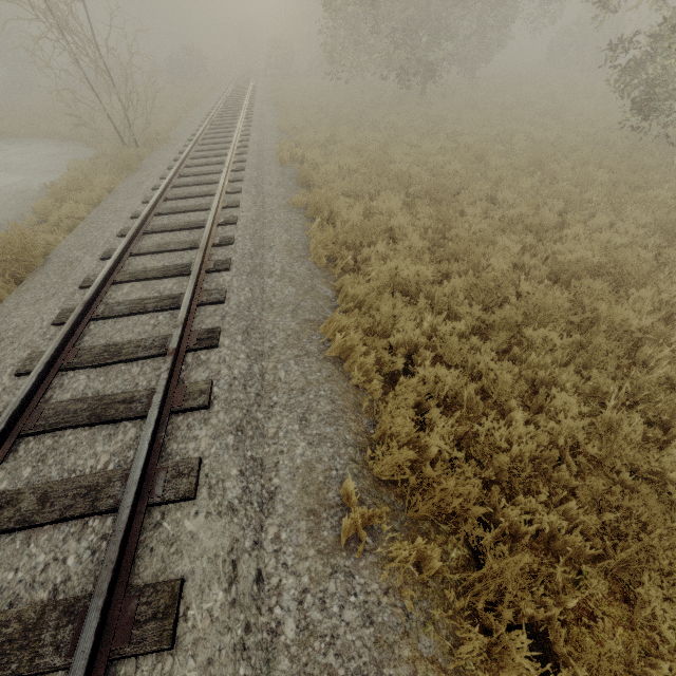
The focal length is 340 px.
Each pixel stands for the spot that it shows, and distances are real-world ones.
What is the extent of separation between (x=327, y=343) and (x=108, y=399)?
106 inches

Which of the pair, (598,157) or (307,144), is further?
(307,144)

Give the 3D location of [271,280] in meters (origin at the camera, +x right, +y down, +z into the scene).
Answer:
(-1.15, -1.01, 5.91)

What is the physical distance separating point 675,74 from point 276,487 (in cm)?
1368

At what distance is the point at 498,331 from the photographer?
16.7 feet

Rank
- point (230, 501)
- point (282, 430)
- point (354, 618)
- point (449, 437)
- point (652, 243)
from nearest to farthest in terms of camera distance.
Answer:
1. point (354, 618)
2. point (230, 501)
3. point (282, 430)
4. point (449, 437)
5. point (652, 243)

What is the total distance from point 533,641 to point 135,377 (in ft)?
15.5

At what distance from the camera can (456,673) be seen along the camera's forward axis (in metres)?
2.45

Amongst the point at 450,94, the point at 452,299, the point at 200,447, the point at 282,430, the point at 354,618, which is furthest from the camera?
the point at 450,94

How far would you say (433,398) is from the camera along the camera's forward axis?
14.6 feet

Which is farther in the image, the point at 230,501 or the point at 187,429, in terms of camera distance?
the point at 187,429

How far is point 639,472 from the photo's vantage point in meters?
3.66

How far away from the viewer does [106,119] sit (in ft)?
65.5

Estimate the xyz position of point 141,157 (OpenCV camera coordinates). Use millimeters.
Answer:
(-8150, -7451, 13984)

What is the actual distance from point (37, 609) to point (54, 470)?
1237mm

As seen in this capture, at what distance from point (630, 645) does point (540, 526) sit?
899 mm

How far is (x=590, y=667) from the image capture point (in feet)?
8.54

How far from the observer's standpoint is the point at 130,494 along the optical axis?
2824 millimetres

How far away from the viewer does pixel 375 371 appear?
478 centimetres

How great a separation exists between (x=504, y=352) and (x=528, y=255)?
2562 mm

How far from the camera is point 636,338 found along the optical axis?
16.3 ft
